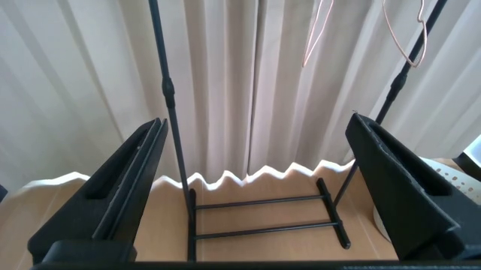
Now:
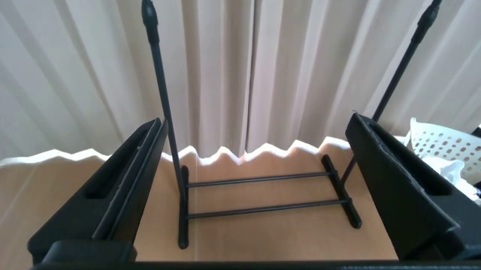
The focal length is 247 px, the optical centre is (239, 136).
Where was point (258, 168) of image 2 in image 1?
[258, 191]
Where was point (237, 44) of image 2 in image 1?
[239, 91]
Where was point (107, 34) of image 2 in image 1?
[127, 84]
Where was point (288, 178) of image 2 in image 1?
[286, 201]
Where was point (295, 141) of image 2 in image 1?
[292, 163]
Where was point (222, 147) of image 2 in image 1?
[225, 171]
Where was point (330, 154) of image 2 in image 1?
[324, 178]
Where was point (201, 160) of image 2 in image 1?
[207, 185]
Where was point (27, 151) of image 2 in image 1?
[51, 176]
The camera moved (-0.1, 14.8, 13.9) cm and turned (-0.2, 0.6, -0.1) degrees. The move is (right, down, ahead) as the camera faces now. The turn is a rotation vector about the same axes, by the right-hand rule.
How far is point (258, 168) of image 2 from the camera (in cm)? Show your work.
In image 1: (258, 191)
Lens distortion: small
Without the rotation = (258, 191) rotated by (0.2, -0.6, 0.1) degrees = (255, 190)
Shift in y = 190 - 168 = 22 px
Pixels from centre = 190 - 136 = 54 px
Depth = (focal length * move down - pixels from centre * move ahead) / shift = (247 * 14.8 - 54 * 13.9) / 22 = (3655.6 - 750.6) / 22 = 2905 / 22 = 132.0 cm
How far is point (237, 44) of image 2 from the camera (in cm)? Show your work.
In image 1: (239, 91)
Lens distortion: small
Without the rotation = (239, 91) rotated by (0.2, -0.6, 0.1) degrees = (236, 90)
Shift in y = 90 - 44 = 46 px
Pixels from centre = 90 - 136 = -46 px
Depth = (focal length * move down - pixels from centre * move ahead) / shift = (247 * 14.8 - (-46) * 13.9) / 46 = (3655.6 - (-639.4)) / 46 = 4295 / 46 = 93.4 cm
